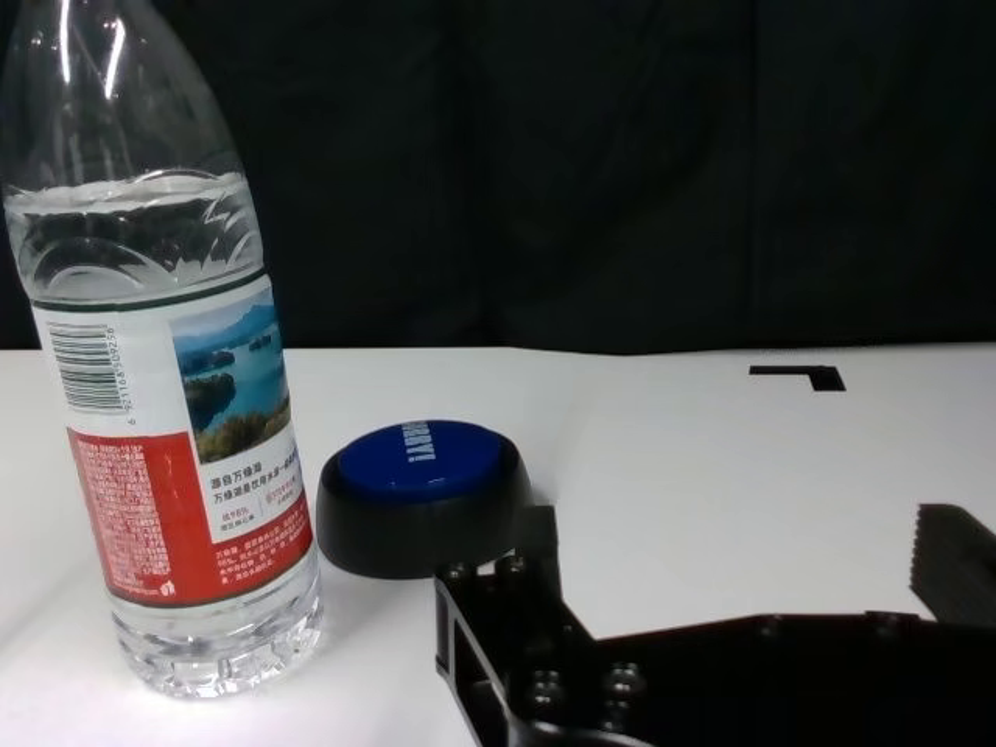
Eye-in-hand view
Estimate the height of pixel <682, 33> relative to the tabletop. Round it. Its height is 7 in.
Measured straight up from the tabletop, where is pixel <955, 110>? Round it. It's 5 in up.
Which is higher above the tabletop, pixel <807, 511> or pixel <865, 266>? It's pixel <865, 266>.
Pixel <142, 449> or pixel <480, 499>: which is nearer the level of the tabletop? Pixel <480, 499> is lower.
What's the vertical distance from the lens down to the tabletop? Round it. The camera is at 7 in.
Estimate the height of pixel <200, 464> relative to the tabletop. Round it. It's 3 in up.
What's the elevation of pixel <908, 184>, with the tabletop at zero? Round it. Its height is 4 in.
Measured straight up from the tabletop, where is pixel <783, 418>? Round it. It's 0 in up.
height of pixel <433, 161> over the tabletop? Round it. Its height is 5 in.
